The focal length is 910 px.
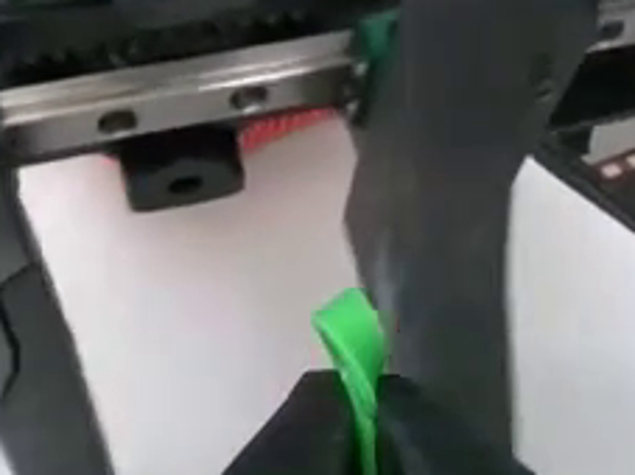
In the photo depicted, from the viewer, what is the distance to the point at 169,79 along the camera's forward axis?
0.134m

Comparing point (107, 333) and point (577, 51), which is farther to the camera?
point (107, 333)

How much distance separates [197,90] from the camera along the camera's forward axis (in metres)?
0.135

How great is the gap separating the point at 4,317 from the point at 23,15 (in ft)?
0.139

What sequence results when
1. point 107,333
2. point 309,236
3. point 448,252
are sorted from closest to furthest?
point 448,252
point 107,333
point 309,236

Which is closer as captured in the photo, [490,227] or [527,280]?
[490,227]

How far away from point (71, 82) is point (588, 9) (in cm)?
7.3

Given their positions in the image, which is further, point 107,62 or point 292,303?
point 292,303

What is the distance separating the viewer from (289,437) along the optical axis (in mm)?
86

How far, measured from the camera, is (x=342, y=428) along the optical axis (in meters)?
0.089

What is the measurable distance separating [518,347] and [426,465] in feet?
0.832

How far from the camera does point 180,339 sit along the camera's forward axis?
0.326m

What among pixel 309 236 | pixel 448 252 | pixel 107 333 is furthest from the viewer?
pixel 309 236

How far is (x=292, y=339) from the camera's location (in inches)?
12.85

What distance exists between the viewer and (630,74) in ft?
0.560

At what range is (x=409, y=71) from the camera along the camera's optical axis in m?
0.121

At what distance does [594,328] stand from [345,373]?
0.831ft

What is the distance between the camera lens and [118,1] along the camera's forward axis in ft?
0.405

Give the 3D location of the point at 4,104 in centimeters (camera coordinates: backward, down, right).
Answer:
(-12.9, -1.9, -4.5)

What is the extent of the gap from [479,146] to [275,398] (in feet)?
0.647

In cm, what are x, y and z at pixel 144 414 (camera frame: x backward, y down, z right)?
(-30.0, 6.0, -5.8)

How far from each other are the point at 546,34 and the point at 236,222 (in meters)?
0.263

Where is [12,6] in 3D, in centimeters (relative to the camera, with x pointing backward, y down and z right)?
(-12.4, -3.2, -4.2)
